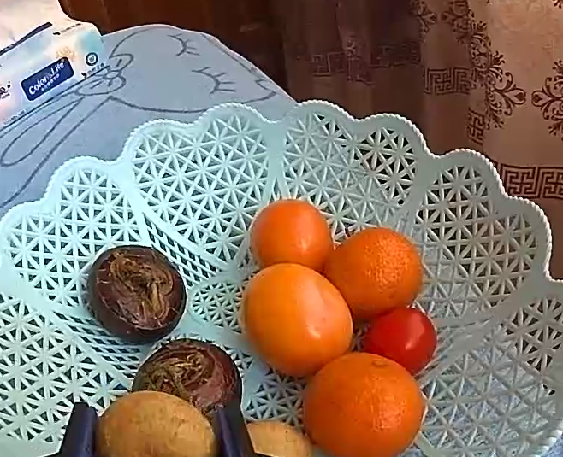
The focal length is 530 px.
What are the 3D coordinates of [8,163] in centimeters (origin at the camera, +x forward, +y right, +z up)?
(33.7, -19.1, 5.1)

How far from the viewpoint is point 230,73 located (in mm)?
409

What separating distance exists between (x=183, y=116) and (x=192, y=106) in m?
0.016

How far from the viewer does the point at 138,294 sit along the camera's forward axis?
0.640ft

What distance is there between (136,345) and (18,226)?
2.73 inches

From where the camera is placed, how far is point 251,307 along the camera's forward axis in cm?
18.4

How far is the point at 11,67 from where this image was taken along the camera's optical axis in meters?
0.381

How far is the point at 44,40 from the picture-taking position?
0.403m

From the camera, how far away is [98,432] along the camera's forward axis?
0.332ft

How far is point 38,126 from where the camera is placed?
373 mm

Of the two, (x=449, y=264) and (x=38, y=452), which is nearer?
(x=38, y=452)

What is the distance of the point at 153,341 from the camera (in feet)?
0.658

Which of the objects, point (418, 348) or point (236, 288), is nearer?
point (418, 348)

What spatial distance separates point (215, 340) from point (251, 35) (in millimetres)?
1195

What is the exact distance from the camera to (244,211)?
0.251 meters

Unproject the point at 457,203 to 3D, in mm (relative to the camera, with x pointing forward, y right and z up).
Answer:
(216, 75, 12)

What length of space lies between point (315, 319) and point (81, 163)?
12.4cm

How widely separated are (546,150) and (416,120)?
1.269 ft

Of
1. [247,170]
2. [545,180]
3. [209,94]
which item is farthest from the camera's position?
[545,180]

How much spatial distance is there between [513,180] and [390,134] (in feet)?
1.522

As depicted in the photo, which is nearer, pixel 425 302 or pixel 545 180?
pixel 425 302

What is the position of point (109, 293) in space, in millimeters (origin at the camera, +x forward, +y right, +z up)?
(192, -66, -25)

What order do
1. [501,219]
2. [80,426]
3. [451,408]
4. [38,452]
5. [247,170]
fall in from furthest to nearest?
[247,170]
[501,219]
[451,408]
[38,452]
[80,426]
